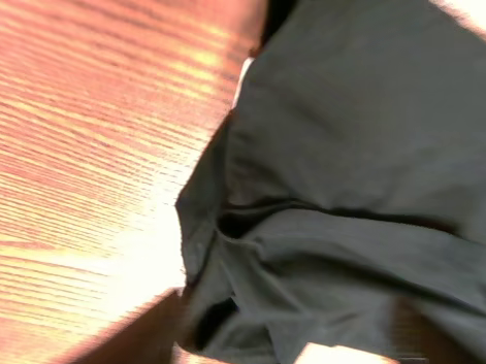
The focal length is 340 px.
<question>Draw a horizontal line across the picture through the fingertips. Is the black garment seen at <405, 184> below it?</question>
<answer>No.</answer>
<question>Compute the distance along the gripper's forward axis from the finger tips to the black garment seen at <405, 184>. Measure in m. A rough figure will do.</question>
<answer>Looks like 0.11 metres.</answer>
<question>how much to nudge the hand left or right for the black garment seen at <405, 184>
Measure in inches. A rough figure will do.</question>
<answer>Probably 3 inches to the right.</answer>
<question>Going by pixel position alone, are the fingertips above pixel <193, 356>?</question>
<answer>Yes.</answer>
